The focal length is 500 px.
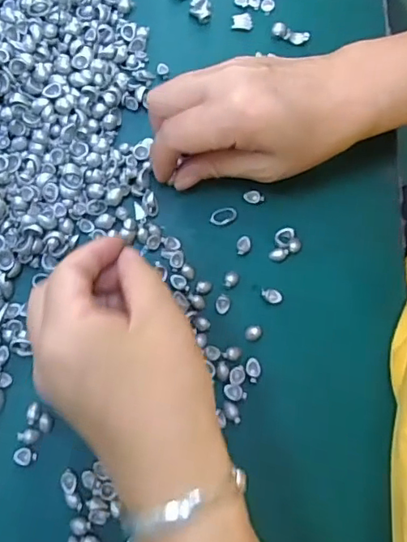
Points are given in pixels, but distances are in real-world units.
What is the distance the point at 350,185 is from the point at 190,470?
0.647 feet

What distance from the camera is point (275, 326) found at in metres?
0.306

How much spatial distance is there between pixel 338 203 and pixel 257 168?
6.9 cm

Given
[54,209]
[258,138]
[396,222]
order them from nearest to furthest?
[258,138]
[54,209]
[396,222]

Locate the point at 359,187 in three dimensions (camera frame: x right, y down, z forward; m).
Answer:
(0.094, -0.054, 0.328)

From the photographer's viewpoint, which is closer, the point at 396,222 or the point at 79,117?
the point at 79,117

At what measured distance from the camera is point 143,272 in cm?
25.1

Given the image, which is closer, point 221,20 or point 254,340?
point 254,340

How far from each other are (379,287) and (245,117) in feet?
0.439

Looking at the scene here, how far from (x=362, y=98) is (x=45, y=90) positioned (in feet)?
0.597

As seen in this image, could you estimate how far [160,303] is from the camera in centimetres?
24.0

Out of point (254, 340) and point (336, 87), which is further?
point (254, 340)

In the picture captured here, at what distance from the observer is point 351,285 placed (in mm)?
317

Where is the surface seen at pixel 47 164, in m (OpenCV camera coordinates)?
(-0.096, -0.065, 0.295)

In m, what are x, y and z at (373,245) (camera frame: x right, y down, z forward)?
(0.098, -0.019, 0.325)

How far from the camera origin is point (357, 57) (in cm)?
27.6

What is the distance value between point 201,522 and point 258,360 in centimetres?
10.6

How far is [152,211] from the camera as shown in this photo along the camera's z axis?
1.003ft

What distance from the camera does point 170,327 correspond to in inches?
9.06

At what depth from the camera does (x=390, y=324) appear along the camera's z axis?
317 mm

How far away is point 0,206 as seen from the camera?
0.909 ft

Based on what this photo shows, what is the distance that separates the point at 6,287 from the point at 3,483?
0.321ft

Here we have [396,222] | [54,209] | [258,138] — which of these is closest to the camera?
[258,138]
